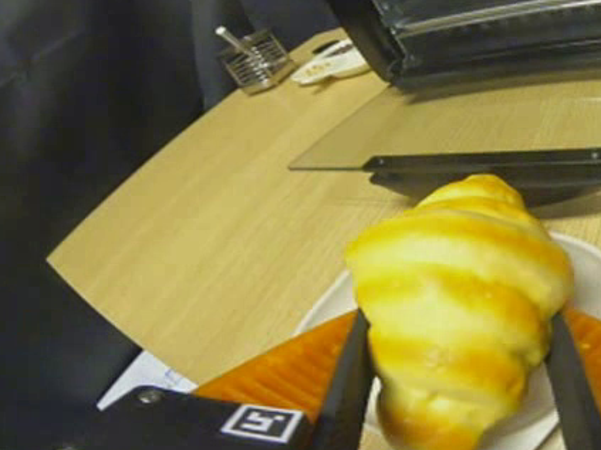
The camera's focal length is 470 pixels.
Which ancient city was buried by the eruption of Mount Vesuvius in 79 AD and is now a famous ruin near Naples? Pompeii was buried by the eruption of Mount Vesuvius.
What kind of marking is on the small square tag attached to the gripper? A black and white blocky pattern
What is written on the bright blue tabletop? The tabletop isn't bright blue; it is a light wood colour, and no writing is visible on it.
Distance from camera to pixel (387,335): does it exceed 7 in? no
ok so the croissant near (456,313) and the white plate near (598,286), which one is further away from the camera in this shot white plate
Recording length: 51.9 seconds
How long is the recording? 51.9 seconds
Range to pixel (90,37)? I need it in inches. Leave out the unit. 40.5
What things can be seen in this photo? A croissant held in a gripper, a white plate, a wooden table, a small wire basket and a black appliance with its door open are in view.
